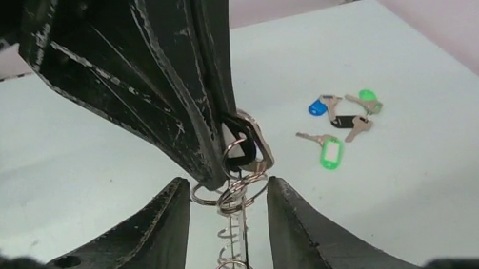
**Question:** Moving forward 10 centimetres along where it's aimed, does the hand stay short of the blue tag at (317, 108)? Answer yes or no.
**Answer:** yes

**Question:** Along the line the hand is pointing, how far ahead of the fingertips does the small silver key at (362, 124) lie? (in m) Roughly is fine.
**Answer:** 0.28 metres

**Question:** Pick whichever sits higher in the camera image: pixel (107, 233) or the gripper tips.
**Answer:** the gripper tips

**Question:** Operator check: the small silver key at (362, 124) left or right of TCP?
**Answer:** right

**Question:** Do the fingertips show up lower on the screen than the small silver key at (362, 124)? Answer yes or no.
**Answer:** yes

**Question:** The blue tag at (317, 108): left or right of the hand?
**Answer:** right

